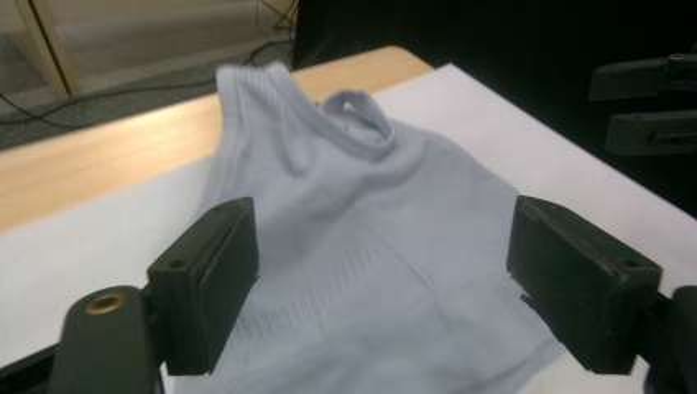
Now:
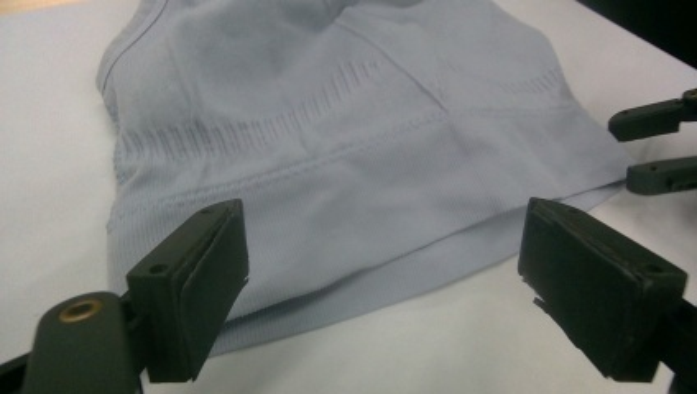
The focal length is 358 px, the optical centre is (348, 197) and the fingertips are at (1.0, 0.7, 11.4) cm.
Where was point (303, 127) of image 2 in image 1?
[321, 311]
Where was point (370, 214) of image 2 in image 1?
[374, 383]
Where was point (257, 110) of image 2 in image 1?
[285, 298]
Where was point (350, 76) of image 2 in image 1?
[358, 262]
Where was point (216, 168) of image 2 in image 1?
[255, 355]
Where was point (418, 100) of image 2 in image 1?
[410, 282]
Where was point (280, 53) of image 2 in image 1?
[303, 244]
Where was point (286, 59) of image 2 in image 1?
[308, 249]
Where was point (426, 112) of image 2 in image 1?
[417, 293]
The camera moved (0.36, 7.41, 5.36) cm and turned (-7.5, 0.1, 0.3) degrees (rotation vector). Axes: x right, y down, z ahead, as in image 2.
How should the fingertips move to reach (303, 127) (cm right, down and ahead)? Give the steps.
Match in image 1: (321, 311)
Lens distortion: small
With the camera's turn undone = (321, 311) rotated by (7.5, -0.1, -0.3) degrees = (322, 261)
Disparity in y = 261 - 127 = 134 px
Pixels from centre = 261 - 197 = 64 px
Depth = (focal length * move down - pixels from centre * move ahead) / disparity = (358 * 7.41 - 64 * 5.36) / 134 = (2652.78 - 343.04) / 134 = 2309.74 / 134 = 17.2 cm
Right of the camera = (x - centre x) * depth / focal length = (303 - 348) * 17.2 / 358 = -2.2 cm
Down from the camera = (y - centre y) * depth / focal length = (127 - 197) * 17.2 / 358 = -3.4 cm
Offset = (right, down, depth) - fingertips = (-2.2, -3.4, 17.2) - (1.0, 0.7, 11.4) = (-3.2, -4.1, 5.8) cm
Would the fingertips close on that exact spot? no
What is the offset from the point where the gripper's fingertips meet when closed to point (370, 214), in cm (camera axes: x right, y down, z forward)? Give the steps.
Match in image 1: (374, 383)
Lens distortion: small
With the camera's turn undone = (374, 383) rotated by (7.5, -0.1, -0.3) degrees = (373, 327)
Disparity in y = 327 - 214 = 113 px
Pixels from centre = 327 - 197 = 130 px
Depth = (focal length * move down - pixels from centre * move ahead) / disparity = (358 * 7.41 - 130 * 5.36) / 113 = (2652.78 - 696.8) / 113 = 1955.98 / 113 = 17.3 cm
Right of the camera = (x - centre x) * depth / focal length = (370 - 348) * 17.3 / 358 = 1.1 cm
Down from the camera = (y - centre y) * depth / focal length = (214 - 197) * 17.3 / 358 = 0.8 cm
Offset = (right, down, depth) - fingertips = (1.1, 0.8, 17.3) - (1.0, 0.7, 11.4) = (0.1, 0.1, 5.9) cm
Would the fingertips close on that exact spot? no
